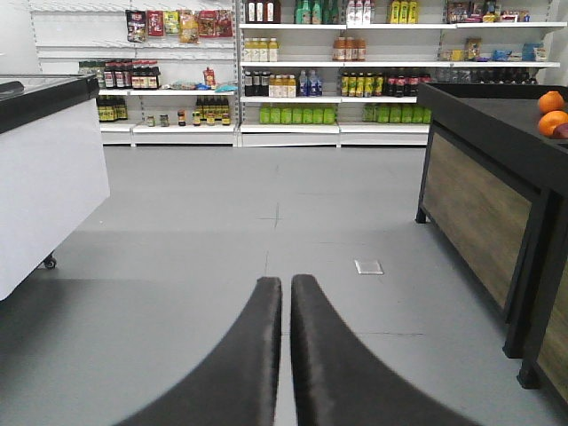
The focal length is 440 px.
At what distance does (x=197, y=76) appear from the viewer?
412.3 centimetres

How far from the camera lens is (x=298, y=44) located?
4026 mm

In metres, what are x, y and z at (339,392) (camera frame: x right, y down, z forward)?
(0.009, 0.029, 0.067)

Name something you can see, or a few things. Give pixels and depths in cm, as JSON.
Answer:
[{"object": "dark counter", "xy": [497, 177], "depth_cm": 150.2}, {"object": "white freezer", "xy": [44, 177], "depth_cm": 140.9}]

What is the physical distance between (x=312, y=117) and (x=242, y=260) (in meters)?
2.288

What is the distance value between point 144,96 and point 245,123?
981mm

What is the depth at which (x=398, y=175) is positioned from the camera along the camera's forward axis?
3247 millimetres

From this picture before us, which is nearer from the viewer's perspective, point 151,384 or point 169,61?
point 151,384

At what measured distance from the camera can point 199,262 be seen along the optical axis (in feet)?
6.725

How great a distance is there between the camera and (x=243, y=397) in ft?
0.212

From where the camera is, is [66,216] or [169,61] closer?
[66,216]

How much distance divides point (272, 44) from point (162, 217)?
1.945 m

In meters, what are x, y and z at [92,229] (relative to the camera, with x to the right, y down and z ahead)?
(-1.022, 0.166, 2.386)

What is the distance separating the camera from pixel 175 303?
174.9 centimetres

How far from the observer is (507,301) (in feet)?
4.756

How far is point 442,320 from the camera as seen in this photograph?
5.410ft

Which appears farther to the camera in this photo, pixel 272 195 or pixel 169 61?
pixel 169 61

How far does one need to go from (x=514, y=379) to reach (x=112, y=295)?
1.488 m
